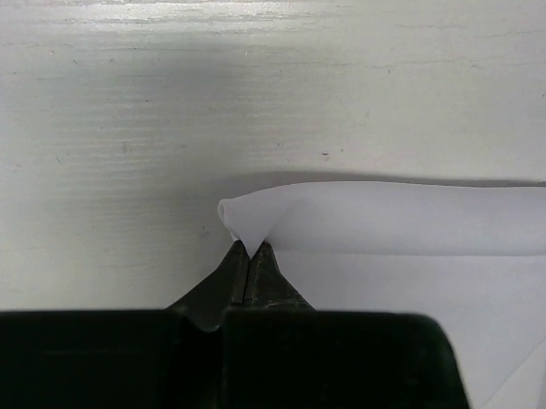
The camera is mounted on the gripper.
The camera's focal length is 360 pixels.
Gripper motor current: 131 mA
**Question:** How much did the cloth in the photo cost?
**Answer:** I can't tell what the cloth cost from a photo.

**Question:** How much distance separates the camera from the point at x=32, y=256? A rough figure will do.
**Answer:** 16 centimeters.

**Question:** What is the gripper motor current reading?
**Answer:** 131 mA

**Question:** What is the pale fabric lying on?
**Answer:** A whitish, scuffed surface

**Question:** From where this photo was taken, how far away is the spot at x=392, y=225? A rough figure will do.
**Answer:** 18 centimeters.

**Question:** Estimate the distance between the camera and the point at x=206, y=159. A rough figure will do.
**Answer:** 16 centimeters.

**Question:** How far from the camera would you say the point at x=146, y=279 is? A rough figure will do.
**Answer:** 18 centimeters.

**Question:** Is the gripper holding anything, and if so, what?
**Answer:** Yes, its black fingertips are pinching the corner of a pale, thin cloth.

